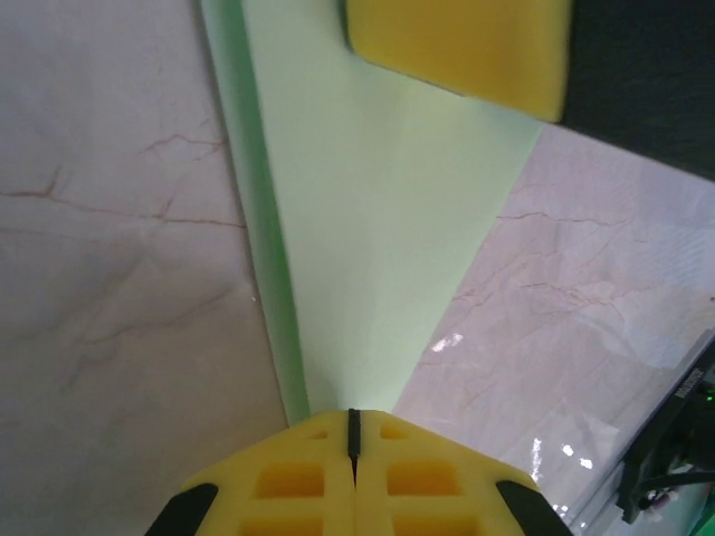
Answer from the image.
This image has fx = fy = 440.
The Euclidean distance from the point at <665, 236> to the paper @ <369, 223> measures 21 cm.
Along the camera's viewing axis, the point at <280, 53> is 7 cm out.
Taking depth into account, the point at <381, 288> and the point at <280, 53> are 5 cm apart.
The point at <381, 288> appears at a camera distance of 9 cm.
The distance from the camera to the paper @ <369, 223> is 9 cm.
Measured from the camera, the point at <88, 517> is 7 cm away.
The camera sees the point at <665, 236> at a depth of 22 cm.
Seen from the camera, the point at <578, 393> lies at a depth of 20 cm.
